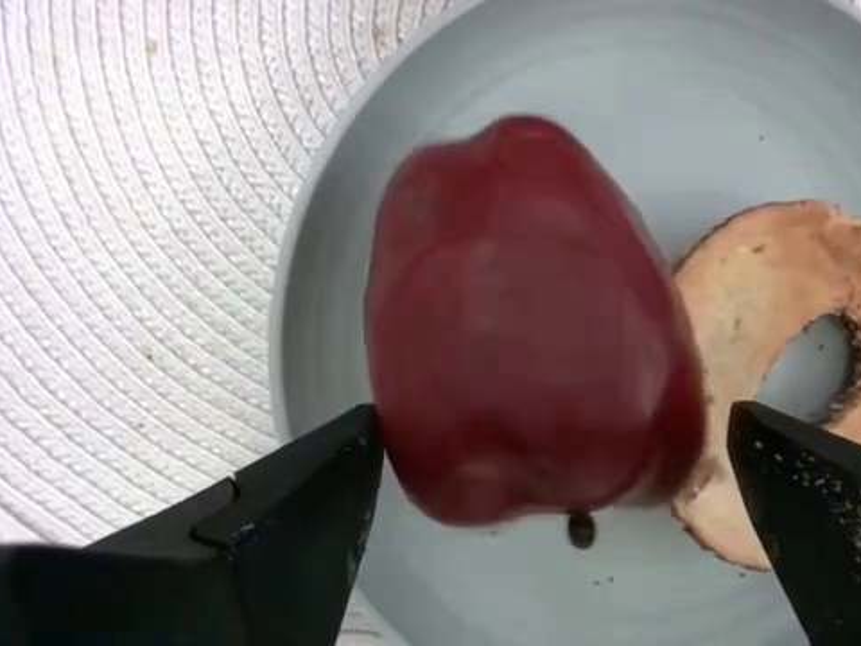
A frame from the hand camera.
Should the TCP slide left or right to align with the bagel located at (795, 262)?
right
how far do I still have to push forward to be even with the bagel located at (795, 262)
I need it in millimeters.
53 millimeters
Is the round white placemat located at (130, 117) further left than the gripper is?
yes
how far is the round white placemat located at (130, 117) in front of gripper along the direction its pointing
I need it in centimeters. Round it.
6 centimeters
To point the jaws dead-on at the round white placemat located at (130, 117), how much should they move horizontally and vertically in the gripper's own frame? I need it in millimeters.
left: 108 millimeters / up: 56 millimeters
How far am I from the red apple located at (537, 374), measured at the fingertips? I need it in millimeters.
16 millimeters
